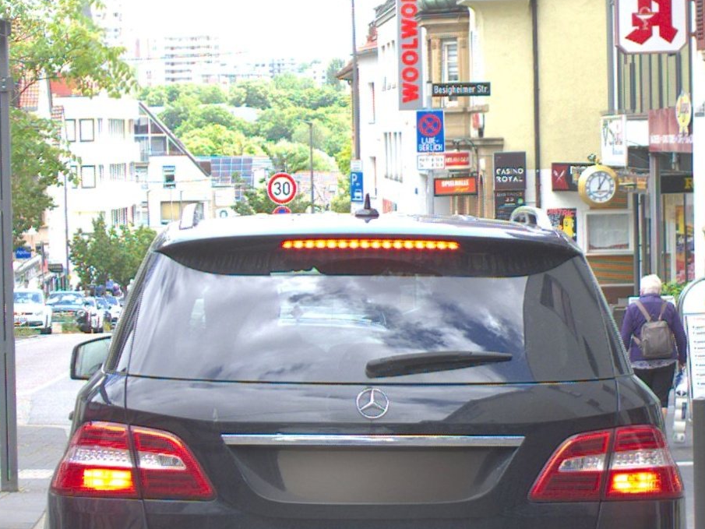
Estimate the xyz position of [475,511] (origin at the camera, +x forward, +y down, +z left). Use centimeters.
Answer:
(743, 68, -34)

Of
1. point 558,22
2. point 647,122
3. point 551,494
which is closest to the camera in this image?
point 551,494

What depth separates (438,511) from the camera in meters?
7.44

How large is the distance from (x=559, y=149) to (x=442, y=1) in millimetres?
12840

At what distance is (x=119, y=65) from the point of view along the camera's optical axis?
22127mm

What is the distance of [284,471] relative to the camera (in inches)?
290

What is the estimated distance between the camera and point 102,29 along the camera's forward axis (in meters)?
22.1

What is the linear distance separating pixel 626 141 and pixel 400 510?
165 feet

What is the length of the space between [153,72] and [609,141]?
110 ft

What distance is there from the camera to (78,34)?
22167 millimetres

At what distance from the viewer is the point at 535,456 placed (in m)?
7.43

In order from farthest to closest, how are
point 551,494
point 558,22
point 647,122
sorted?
1. point 558,22
2. point 647,122
3. point 551,494

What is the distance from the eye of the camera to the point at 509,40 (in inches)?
2243

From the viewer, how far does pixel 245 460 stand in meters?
7.35

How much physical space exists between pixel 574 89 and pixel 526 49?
1346mm

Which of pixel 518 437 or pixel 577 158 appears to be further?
pixel 577 158

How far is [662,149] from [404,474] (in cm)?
4605

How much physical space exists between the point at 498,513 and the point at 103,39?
594 inches

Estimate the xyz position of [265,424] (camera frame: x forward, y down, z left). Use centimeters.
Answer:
(735, 44, 24)

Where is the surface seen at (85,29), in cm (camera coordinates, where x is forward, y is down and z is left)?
(2208, -193, 221)

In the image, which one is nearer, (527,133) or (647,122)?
(647,122)

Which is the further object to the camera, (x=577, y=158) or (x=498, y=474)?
(x=577, y=158)

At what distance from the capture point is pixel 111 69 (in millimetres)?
22190
